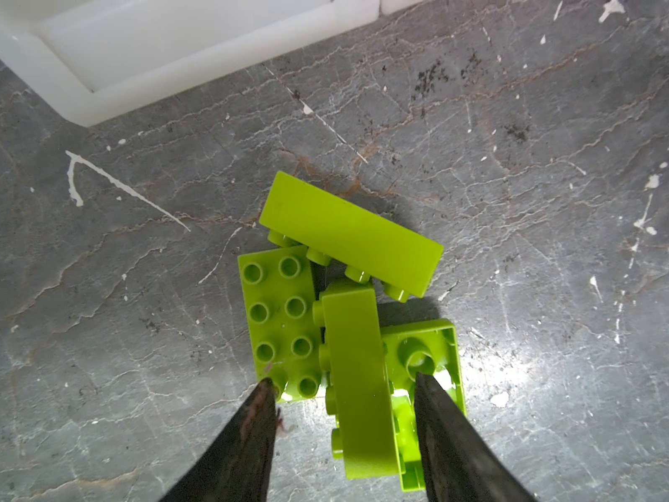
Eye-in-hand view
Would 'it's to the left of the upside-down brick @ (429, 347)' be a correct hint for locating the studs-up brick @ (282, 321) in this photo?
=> yes
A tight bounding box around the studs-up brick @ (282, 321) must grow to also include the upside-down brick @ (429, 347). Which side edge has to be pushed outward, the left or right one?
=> right
